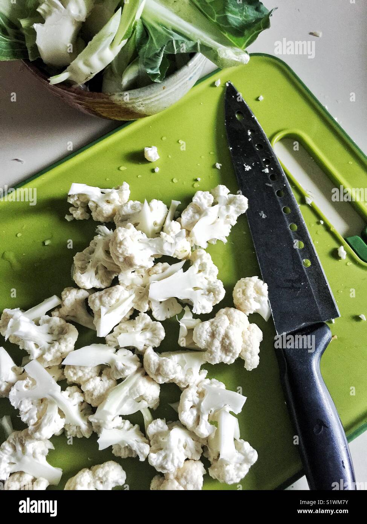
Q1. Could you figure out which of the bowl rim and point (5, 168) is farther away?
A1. Point (5, 168).

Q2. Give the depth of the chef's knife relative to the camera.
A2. 43.8 centimeters.

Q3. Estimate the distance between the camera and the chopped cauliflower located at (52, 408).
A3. 41.7 centimeters.

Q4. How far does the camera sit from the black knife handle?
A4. 42.1 centimeters.

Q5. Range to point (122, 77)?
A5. 40.0 centimeters.

